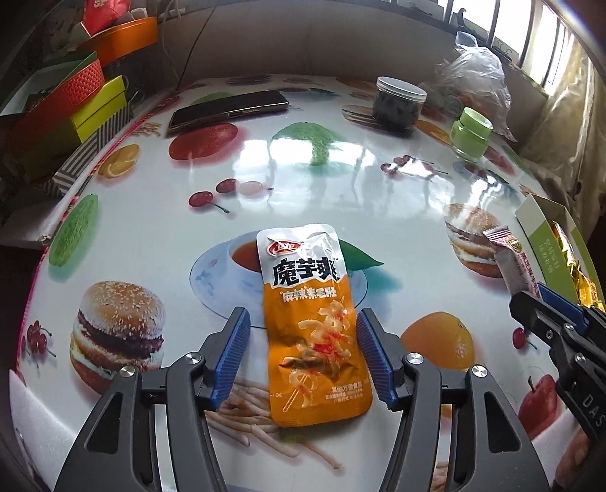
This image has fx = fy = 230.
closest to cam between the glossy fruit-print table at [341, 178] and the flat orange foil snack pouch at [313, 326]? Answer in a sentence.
The flat orange foil snack pouch is nearer the lens.
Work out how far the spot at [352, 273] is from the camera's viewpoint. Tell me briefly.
Around 0.144 meters.
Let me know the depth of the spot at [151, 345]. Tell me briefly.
0.111 meters from the camera.
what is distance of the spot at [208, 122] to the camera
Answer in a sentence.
The spot at [208, 122] sits about 0.244 meters away.
